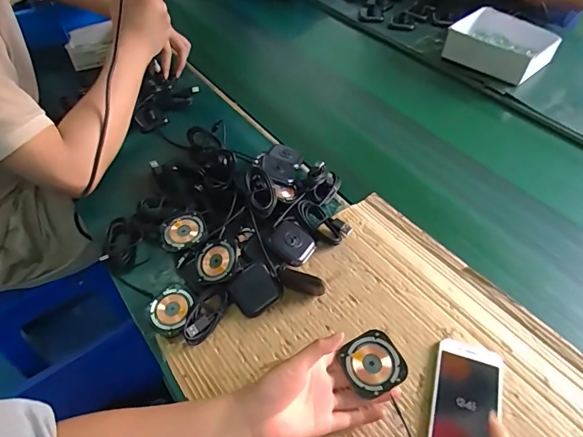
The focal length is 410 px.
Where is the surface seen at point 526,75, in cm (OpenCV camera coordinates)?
(45.0, -27.5, 80.9)

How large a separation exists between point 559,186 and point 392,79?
38.4cm

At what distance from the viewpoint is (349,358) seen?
436 millimetres

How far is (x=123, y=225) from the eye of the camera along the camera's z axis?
22.98 inches

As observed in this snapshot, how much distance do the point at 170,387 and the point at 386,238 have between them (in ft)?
1.121

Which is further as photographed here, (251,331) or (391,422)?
(251,331)

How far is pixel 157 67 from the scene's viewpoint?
80.6cm

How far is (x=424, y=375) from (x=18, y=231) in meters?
0.704

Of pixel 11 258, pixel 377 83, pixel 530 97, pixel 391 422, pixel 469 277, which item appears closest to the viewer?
pixel 391 422

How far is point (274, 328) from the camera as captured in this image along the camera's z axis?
0.489 metres

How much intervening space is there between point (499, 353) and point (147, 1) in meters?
0.736

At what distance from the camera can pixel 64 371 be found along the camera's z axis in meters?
0.833

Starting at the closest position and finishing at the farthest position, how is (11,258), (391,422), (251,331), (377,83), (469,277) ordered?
(391,422)
(251,331)
(469,277)
(11,258)
(377,83)

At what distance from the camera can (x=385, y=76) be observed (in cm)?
90.1

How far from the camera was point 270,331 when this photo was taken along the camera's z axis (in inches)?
19.14

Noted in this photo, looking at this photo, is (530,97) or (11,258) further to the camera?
(530,97)

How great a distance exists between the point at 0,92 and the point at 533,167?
2.797ft

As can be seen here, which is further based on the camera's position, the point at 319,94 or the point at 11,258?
the point at 319,94

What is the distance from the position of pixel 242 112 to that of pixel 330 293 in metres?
0.416

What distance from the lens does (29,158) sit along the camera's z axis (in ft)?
1.764

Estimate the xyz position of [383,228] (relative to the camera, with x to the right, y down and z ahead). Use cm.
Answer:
(13.1, 1.5, 59.3)

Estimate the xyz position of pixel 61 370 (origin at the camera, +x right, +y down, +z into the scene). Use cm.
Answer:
(-48.8, 32.2, 83.4)

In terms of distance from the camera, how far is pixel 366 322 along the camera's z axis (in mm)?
497
